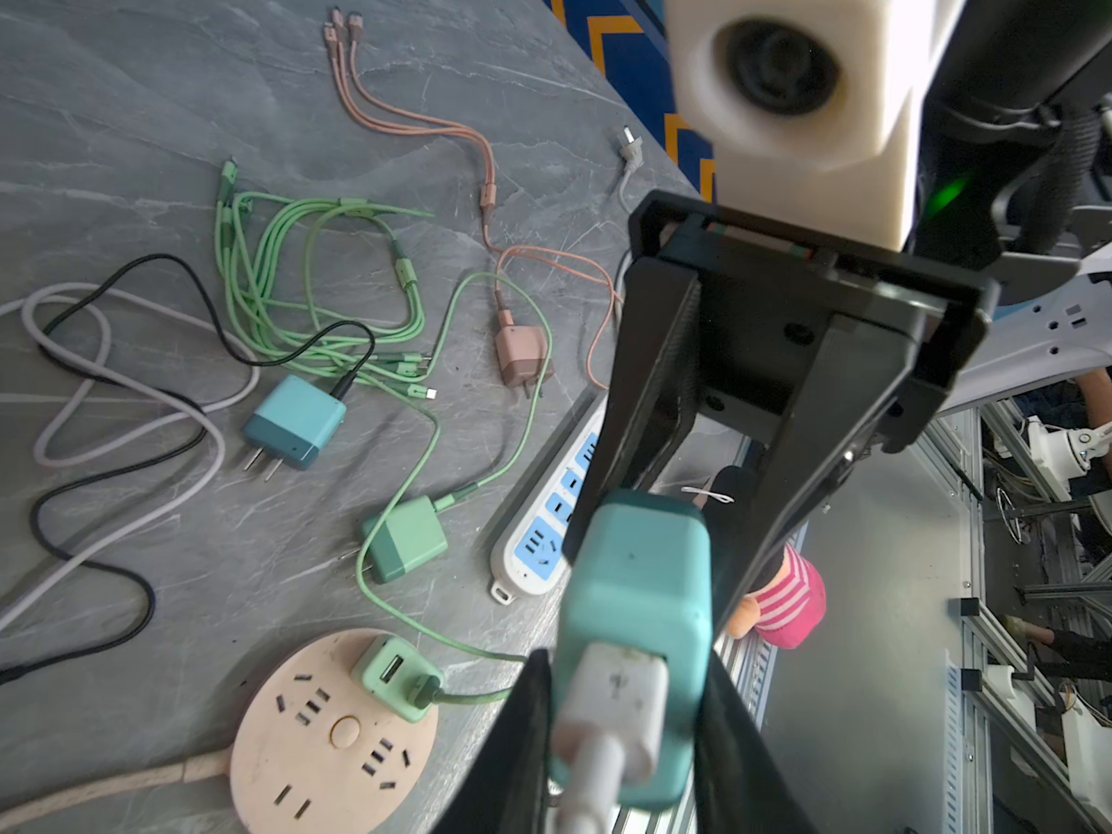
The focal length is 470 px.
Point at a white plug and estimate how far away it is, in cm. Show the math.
Position in the image: (608, 722)
Edge pixels: (551, 734), (659, 749)
Size in pixels = sqrt((659 - 551)^2 + (749 - 734)^2) = 109 px
Physical size ≈ 1.5 cm
Depth = focal length * physical size / size in pixels = 470 * 1.5 / 109 = 6.5 cm
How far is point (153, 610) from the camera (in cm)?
25.1
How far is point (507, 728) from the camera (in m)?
0.07
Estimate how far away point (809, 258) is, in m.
0.12
